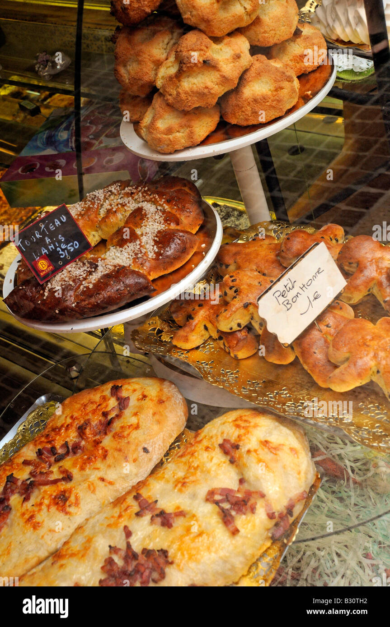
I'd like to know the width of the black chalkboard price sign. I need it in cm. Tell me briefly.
My estimate is 7.5 cm.

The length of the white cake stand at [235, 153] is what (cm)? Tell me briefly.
It comes to about 25.7 cm.

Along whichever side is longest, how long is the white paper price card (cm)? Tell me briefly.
Looks like 10.5 cm.

